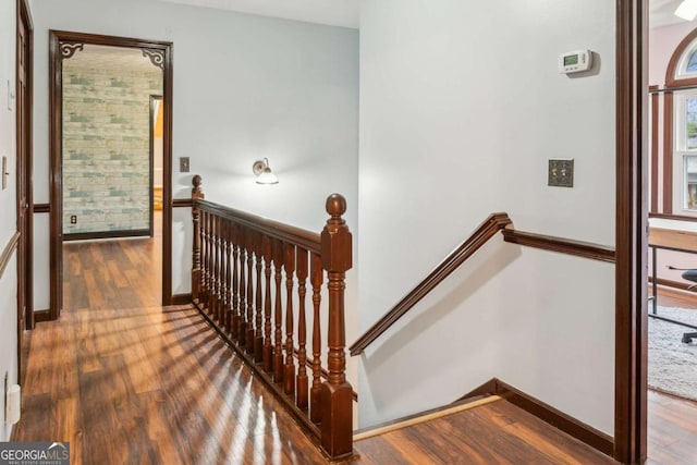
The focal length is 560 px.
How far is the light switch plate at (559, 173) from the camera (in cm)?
224.0
